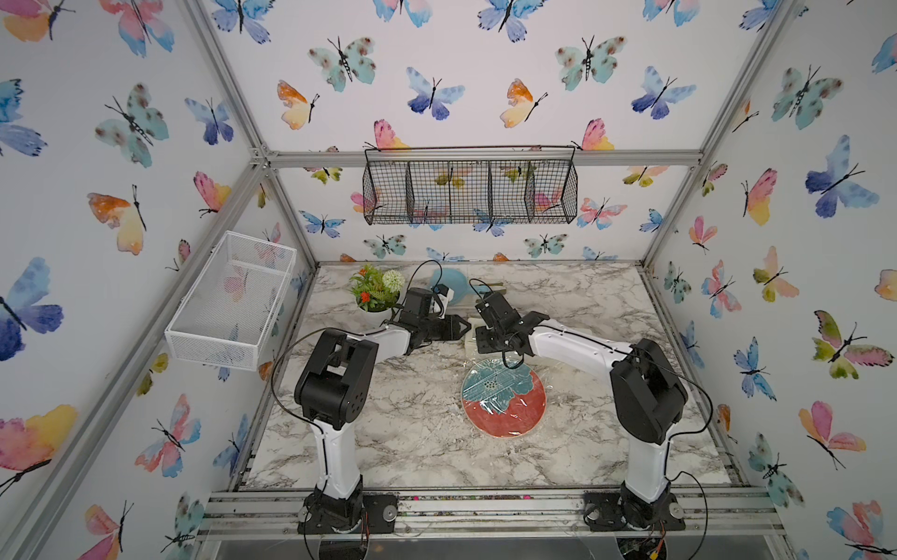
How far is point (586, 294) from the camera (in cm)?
115.0
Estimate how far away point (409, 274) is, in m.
1.20
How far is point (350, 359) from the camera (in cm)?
57.9
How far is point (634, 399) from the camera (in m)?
0.49
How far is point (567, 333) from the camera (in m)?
0.61
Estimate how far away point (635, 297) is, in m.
1.14
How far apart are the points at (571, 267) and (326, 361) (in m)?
0.93
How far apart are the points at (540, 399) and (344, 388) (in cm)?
53.9
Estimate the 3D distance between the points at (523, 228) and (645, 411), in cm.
78.0
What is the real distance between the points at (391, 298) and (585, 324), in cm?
58.7
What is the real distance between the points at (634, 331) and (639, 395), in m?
0.62
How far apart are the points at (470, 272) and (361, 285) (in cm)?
40.1
